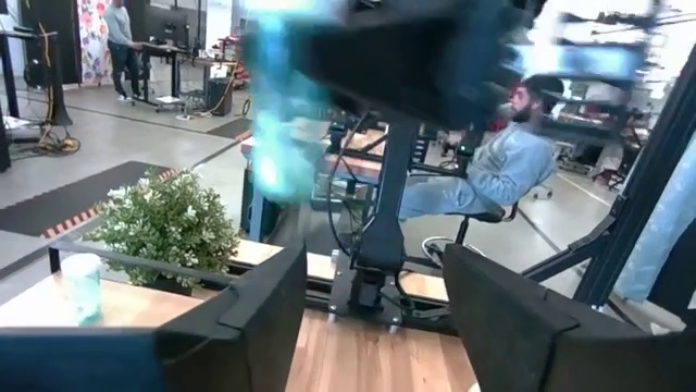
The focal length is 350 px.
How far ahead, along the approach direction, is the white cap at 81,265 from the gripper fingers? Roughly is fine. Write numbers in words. Seventeen centimetres
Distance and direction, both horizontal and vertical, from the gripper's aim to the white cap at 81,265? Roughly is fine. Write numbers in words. Left by twenty-five centimetres; down by ten centimetres
